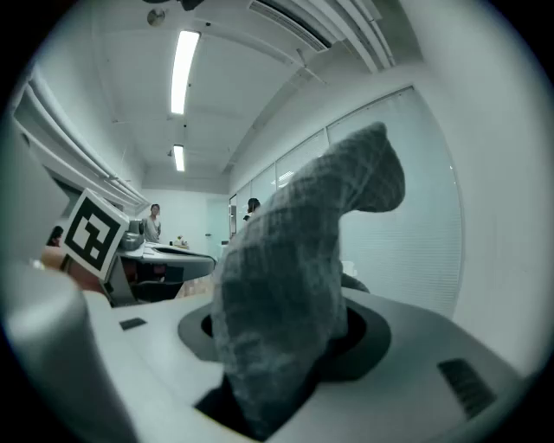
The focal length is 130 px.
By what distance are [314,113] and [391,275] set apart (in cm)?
211.4

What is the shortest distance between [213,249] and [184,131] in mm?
3605

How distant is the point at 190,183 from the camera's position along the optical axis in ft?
12.843

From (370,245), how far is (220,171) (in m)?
4.969

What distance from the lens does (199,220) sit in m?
3.996

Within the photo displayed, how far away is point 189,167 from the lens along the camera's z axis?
152.01 inches

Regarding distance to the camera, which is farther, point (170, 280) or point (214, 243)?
point (214, 243)

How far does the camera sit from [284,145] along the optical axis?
2053 mm

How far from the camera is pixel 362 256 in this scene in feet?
3.495

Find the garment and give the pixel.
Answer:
[294, 285]

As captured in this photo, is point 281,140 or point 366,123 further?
point 281,140

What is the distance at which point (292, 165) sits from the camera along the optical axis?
191.0 centimetres

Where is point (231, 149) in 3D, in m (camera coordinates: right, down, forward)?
(-1.331, -1.974, 3.239)

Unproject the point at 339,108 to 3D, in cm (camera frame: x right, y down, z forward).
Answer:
(71.9, -133.9, 119.4)

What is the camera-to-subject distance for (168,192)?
347.3cm

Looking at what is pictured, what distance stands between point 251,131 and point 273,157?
1247 millimetres

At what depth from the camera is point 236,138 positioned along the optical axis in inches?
113.69

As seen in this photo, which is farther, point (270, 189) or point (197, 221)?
point (197, 221)
